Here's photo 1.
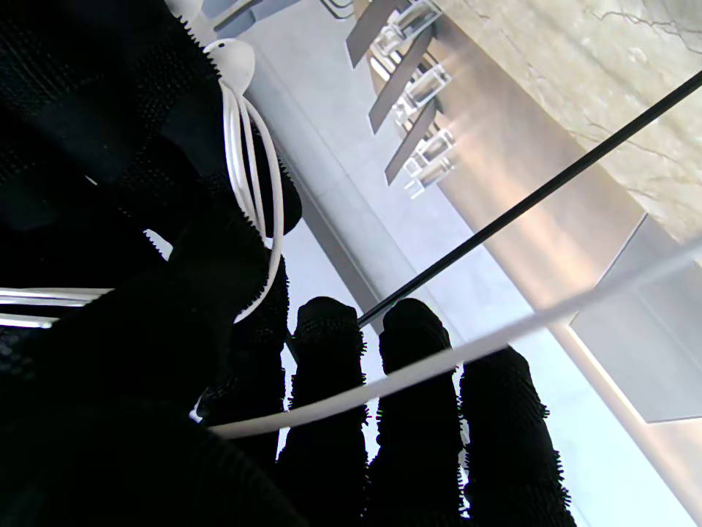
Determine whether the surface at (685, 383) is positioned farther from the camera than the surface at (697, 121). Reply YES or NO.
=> YES
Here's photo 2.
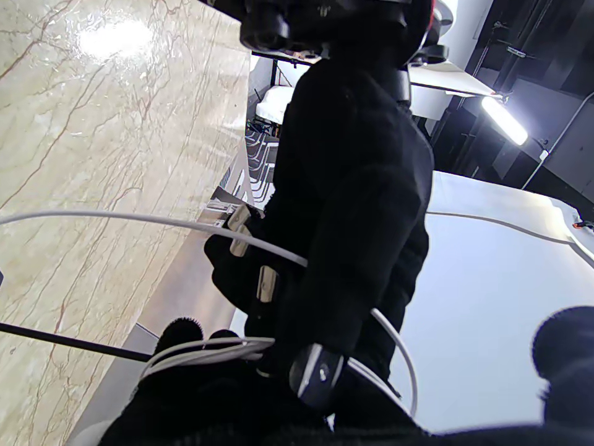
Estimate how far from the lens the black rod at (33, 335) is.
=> about 180 mm
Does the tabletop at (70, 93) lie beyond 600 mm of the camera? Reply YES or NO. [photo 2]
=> NO
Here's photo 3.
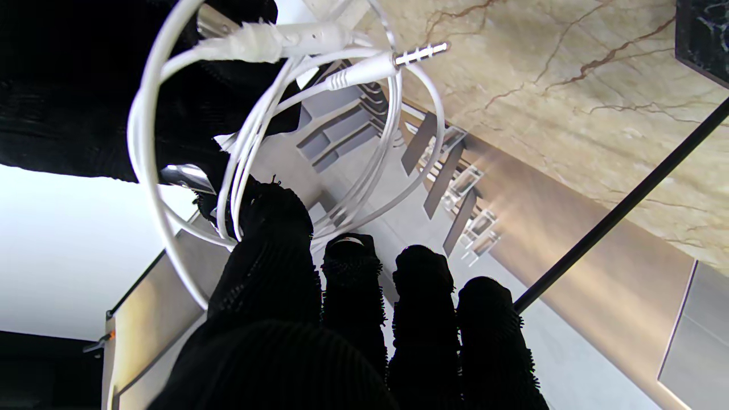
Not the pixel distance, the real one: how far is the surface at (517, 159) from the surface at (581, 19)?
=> about 290 mm
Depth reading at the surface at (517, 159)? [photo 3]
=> about 464 mm
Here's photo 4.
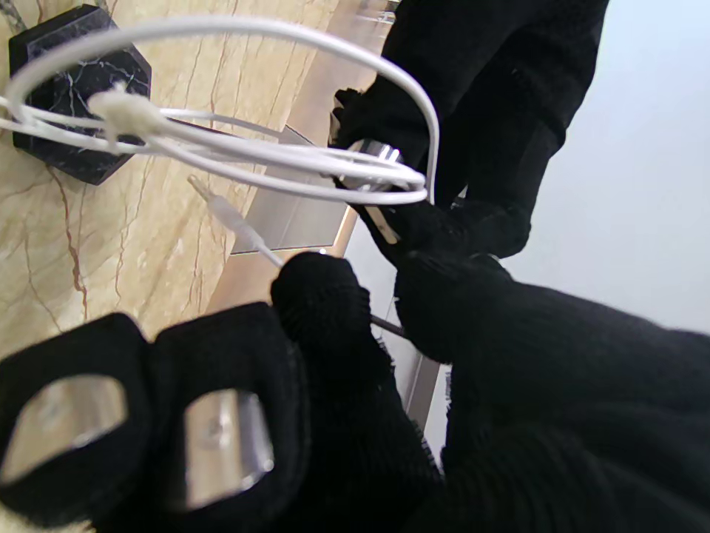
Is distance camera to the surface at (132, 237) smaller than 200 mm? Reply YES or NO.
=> NO
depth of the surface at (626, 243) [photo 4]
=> about 626 mm
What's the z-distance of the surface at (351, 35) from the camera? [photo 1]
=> about 618 mm
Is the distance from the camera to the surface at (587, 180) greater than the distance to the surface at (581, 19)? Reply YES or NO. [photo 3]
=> YES
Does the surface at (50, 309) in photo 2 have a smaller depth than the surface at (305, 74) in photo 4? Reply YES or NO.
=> YES
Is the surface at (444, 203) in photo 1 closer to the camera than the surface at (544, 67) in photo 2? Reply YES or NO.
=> YES
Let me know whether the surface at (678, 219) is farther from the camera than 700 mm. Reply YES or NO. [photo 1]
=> NO
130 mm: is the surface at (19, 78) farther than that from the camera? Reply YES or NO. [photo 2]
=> YES
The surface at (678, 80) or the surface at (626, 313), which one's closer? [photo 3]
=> the surface at (678, 80)
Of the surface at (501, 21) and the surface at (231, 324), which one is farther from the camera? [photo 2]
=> the surface at (501, 21)
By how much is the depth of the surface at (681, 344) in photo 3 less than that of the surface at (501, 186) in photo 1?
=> 176 mm
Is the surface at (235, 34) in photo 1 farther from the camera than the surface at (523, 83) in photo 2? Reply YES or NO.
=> NO
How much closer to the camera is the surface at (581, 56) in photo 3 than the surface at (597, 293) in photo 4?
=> 386 mm
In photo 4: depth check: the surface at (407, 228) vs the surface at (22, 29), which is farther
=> the surface at (22, 29)
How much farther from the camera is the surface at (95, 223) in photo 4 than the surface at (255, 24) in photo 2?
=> 179 mm
